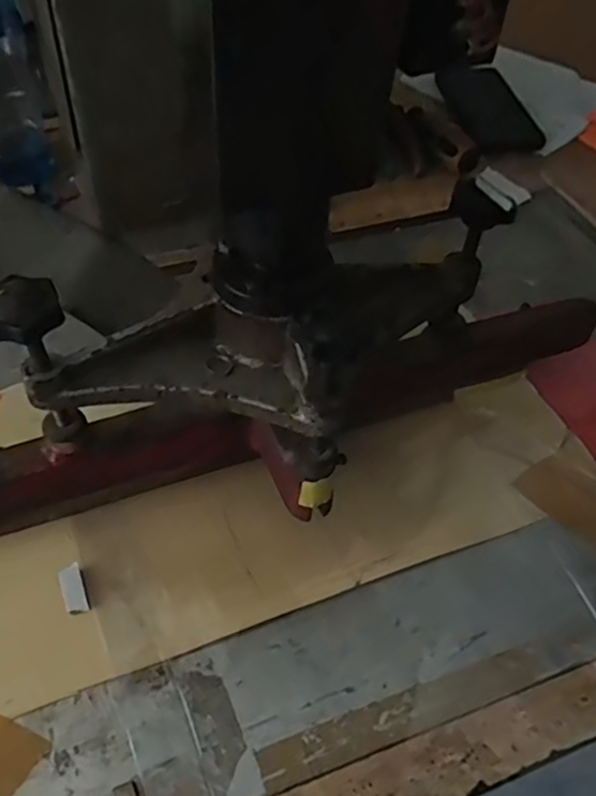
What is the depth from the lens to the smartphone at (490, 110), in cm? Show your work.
Edges: (454, 66), (517, 152)
True size parallel to the image plane: about 11.8 cm
Size in pixels = sqrt((517 - 454)^2 + (152 - 66)^2) = 107 px
Focal length: about 660 px
Depth = focal length * true size / size in pixels = 660 * 11.8 / 107 = 72.8 cm
